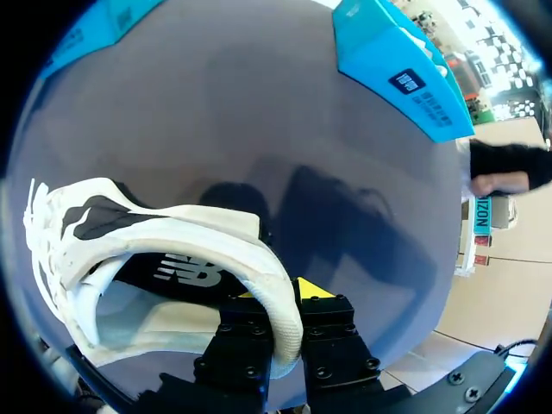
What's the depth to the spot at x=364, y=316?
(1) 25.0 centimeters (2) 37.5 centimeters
1
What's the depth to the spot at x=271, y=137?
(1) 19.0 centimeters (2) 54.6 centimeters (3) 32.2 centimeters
1
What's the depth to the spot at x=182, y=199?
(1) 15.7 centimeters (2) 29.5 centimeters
1
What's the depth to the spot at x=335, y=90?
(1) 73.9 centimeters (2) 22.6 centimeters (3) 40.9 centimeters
2
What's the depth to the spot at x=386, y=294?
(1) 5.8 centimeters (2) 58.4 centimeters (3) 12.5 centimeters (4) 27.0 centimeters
4
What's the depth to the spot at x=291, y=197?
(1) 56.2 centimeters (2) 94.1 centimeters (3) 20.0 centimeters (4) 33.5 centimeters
3
